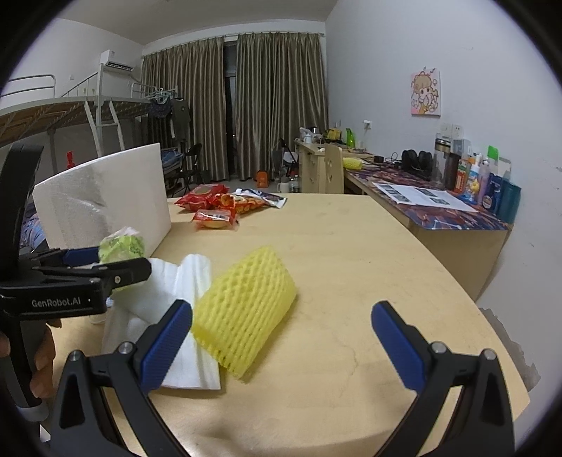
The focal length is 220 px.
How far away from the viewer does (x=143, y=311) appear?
14.0 cm

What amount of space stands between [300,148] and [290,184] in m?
0.490

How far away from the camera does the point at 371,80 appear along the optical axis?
1.443 metres

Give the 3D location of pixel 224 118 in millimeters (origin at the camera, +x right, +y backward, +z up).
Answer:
(-946, -3093, 2011)

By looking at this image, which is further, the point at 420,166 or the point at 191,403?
the point at 420,166

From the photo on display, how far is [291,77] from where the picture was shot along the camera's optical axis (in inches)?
109.25

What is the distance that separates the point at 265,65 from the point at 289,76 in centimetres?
45.1

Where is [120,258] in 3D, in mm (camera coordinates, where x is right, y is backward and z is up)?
(-121, -129, -14)

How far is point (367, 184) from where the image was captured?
2.141 feet

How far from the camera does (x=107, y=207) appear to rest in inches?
7.49

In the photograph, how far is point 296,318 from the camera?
197mm

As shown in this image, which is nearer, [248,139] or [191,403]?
[191,403]

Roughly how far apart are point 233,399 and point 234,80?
4.048 meters

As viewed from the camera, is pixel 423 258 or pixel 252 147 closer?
pixel 423 258

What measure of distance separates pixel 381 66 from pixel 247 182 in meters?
2.705

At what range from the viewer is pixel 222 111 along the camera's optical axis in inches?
119.02

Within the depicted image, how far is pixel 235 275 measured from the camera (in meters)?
0.163

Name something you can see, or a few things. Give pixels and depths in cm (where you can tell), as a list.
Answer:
- wooden table [351, 264]: 27.6 cm
- yellow foam net sleeve [246, 309]
